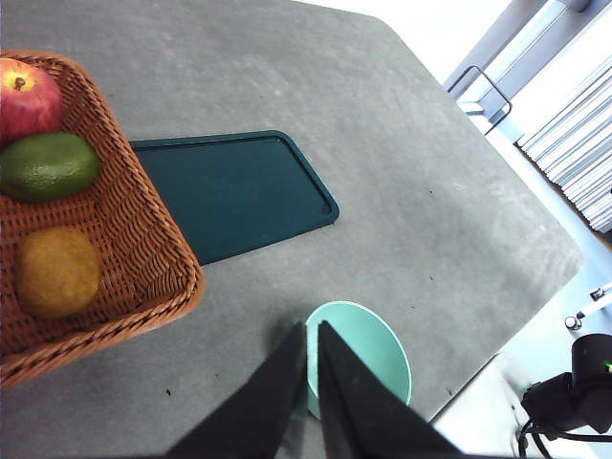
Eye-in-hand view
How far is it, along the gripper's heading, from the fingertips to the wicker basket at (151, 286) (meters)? Still 0.228 meters.
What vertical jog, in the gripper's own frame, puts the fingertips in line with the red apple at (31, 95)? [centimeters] Move 5.0 centimeters up.
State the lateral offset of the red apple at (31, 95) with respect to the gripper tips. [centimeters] About 23.5 centimeters left.
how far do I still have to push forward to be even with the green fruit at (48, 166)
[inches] Approx. 9.6 inches.
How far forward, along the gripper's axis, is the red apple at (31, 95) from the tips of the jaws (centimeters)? The red apple at (31, 95): 27.1 centimeters.
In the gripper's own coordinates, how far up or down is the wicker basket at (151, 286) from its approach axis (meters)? Move 0.105 meters down.
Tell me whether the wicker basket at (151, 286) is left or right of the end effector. Left, as far as I can tell.
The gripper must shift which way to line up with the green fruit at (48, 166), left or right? Pretty sure it's left.
